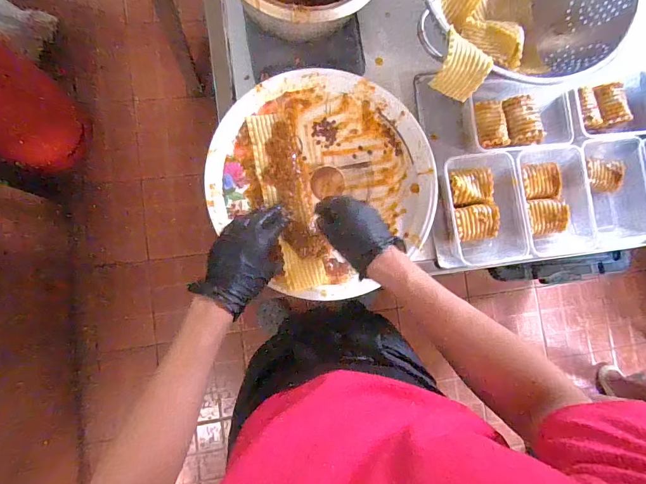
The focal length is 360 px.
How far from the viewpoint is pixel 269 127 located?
1.852 feet

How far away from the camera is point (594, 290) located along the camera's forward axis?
1.520m

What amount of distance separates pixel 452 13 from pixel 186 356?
65.1cm

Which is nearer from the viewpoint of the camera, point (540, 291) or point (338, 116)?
point (338, 116)

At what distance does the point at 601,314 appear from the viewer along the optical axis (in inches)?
60.00

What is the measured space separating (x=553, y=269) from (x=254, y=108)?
868mm

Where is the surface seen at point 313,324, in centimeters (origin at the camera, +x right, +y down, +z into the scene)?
(-1.5, 12.8, 56.2)

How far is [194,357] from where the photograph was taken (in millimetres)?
411

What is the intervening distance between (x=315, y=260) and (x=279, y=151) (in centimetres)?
17.7

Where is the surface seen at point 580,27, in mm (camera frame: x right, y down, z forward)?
(422, -352, 598)

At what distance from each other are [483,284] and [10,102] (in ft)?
5.353

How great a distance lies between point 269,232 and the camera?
0.497 m

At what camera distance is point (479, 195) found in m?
0.580

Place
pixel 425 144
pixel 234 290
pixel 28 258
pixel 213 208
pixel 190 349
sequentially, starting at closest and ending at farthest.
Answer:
pixel 190 349, pixel 234 290, pixel 213 208, pixel 425 144, pixel 28 258

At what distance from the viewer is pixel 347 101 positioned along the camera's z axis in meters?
0.598

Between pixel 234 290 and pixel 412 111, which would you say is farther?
pixel 412 111

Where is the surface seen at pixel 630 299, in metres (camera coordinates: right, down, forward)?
(1.300, 0.245, 1.541)

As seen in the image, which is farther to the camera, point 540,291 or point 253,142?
point 540,291

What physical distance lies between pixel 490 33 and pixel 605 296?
1.427 m

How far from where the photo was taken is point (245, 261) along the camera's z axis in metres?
0.472

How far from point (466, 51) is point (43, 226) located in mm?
1130

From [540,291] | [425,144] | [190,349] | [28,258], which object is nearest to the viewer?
[190,349]

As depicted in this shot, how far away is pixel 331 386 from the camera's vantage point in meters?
0.357
